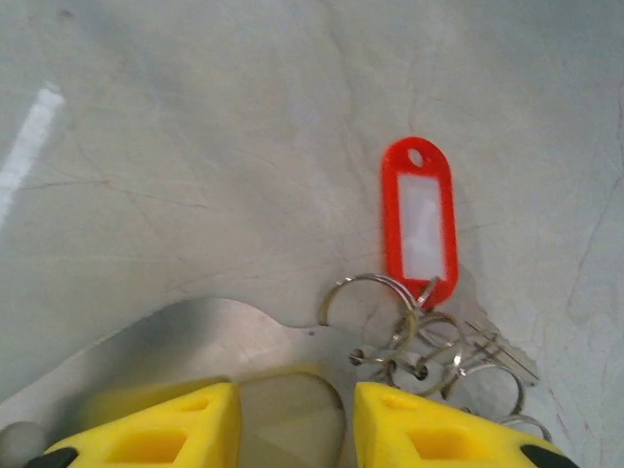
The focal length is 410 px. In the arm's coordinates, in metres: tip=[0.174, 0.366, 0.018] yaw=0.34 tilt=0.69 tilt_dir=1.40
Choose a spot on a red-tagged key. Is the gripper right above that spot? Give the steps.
Red-tagged key: pixel (420, 232)
Spot straight below the gripper: (286, 398)
Error right in the image ≈ 0.041 m
Error up in the image ≈ 0.043 m
Image right, in the arm's axes = (cos(yaw), sin(yaw)) = (cos(0.34), sin(0.34)) = (0.943, 0.333)
Image up, in the arm's axes = (-sin(yaw), cos(yaw)) = (-0.333, 0.943)
Move = error right * image right + error up * image up = 0.041 * (0.943, 0.333) + 0.043 * (-0.333, 0.943) = (0.024, 0.054) m
New position = tip + move = (0.174, 0.366) + (0.024, 0.054) = (0.198, 0.420) m
Length of the move = sqrt(0.024^2 + 0.054^2) = 0.059 m
Lined up (within 0.02 m)? 0.059 >= 0.02, so no
